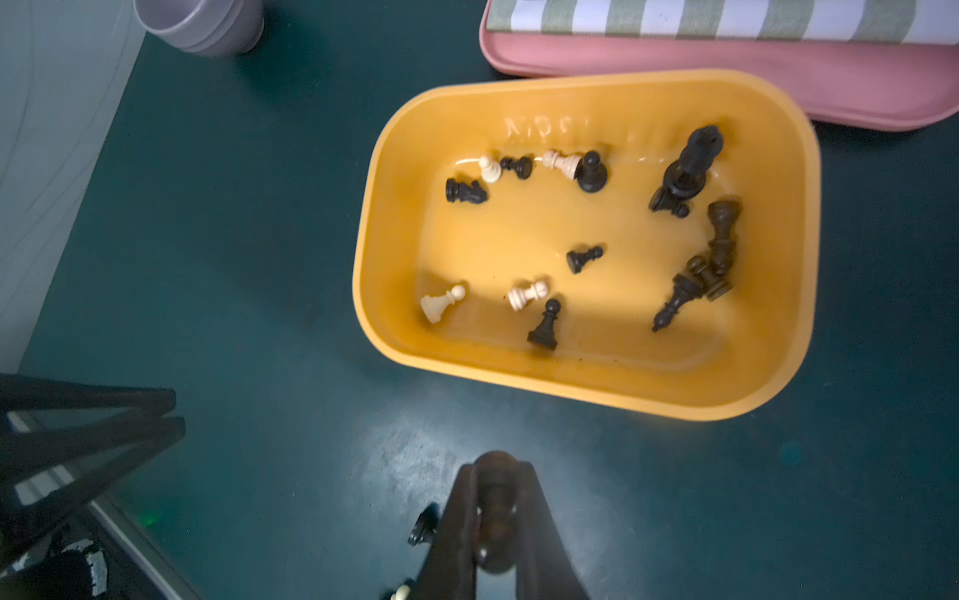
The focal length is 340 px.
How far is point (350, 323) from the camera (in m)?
0.264
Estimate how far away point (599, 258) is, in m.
0.220
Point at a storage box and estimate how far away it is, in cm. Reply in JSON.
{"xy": [384, 233], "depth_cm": 21.6}
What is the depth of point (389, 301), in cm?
22.6
